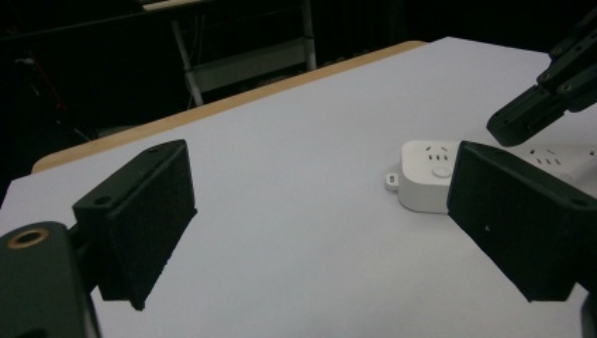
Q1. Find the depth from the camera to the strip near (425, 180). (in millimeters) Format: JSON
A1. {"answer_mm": 246}

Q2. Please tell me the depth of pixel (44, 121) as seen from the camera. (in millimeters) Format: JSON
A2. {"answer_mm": 1400}

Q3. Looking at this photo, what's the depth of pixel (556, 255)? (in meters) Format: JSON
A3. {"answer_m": 0.065}

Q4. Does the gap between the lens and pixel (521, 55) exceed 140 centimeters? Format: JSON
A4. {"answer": false}

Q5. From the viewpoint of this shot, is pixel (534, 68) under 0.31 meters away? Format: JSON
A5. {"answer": false}

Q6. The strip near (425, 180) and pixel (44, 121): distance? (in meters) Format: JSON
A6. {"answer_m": 1.735}

